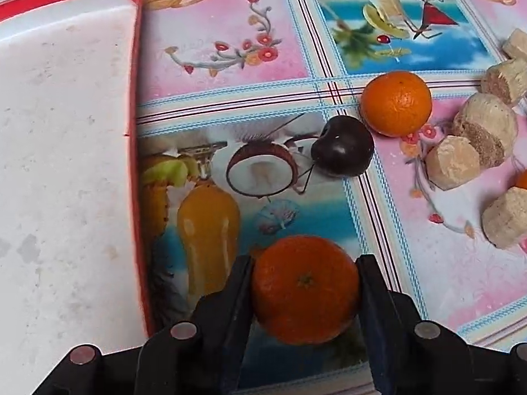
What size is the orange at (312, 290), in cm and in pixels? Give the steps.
Physical size ≈ 3.3 cm
Endpoints: (251, 290), (358, 290)
Size in the image = 358 - 251 = 107 px
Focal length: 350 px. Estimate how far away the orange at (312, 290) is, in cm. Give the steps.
Depth = focal length × physical size / size in the image = 350 × 3.3 / 107 = 10.8 cm
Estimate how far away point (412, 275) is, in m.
0.15
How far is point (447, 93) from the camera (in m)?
0.20
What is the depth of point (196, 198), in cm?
15.4
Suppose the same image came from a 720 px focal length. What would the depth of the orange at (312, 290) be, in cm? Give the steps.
Depth = focal length × physical size / size in the image = 720 × 3.3 / 107 = 22.2 cm
